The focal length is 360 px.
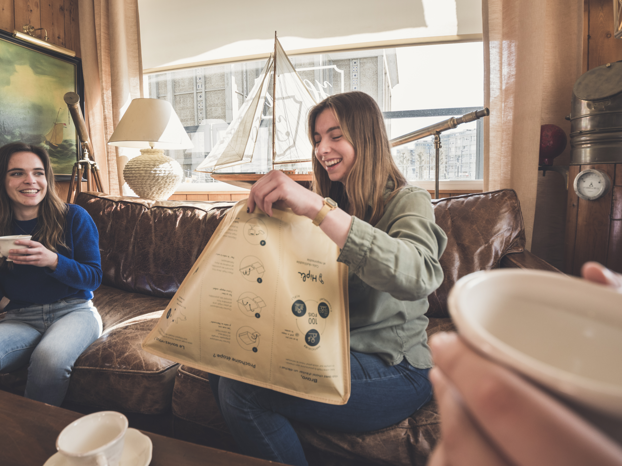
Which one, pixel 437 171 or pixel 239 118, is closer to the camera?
pixel 437 171

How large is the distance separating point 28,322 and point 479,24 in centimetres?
278

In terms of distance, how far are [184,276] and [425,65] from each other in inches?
80.7

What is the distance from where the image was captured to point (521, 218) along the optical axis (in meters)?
1.56

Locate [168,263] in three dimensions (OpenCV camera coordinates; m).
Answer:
(-0.73, 0.16, 1.84)

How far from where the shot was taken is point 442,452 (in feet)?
0.70

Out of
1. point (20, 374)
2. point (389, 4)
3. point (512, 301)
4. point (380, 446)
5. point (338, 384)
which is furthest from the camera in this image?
point (389, 4)

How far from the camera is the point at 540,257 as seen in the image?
6.52 ft

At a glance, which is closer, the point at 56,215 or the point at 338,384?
the point at 338,384

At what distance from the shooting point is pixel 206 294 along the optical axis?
0.78 m

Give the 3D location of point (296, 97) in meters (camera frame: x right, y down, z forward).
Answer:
(-0.10, -0.90, 2.37)

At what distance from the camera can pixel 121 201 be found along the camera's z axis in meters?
2.07

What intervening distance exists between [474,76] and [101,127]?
2.92 meters

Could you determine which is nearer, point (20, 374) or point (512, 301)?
point (512, 301)

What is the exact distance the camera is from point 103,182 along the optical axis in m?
3.09

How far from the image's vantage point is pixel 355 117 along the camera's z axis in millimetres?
1064

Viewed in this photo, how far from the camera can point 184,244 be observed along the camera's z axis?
1.83 m

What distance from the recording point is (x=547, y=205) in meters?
2.00

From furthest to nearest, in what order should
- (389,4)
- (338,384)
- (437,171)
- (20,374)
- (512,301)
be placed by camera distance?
(389,4) → (437,171) → (20,374) → (338,384) → (512,301)

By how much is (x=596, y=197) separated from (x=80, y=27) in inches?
149

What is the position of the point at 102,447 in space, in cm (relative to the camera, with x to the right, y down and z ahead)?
(-33, 33, 56)

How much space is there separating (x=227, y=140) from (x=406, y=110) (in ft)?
4.22

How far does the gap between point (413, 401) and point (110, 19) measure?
11.0 ft
